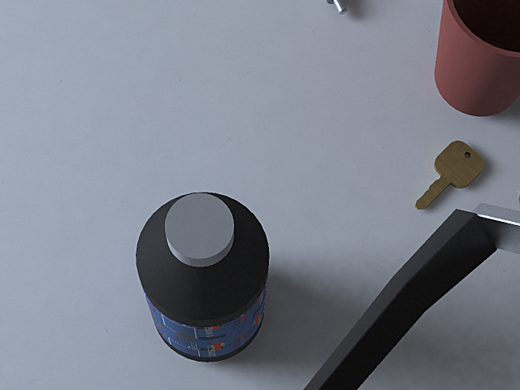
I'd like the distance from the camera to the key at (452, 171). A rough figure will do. Roughly 64 centimeters.
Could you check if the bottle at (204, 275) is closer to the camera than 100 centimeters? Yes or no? Yes.
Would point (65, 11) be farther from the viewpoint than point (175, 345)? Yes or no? Yes.
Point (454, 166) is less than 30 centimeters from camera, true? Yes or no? No.
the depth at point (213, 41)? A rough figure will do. Roughly 67 centimeters.
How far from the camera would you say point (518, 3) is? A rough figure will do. Roughly 63 centimeters.
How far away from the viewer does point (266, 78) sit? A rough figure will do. Roughly 66 centimeters.
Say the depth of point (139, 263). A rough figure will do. Roughly 51 centimeters.
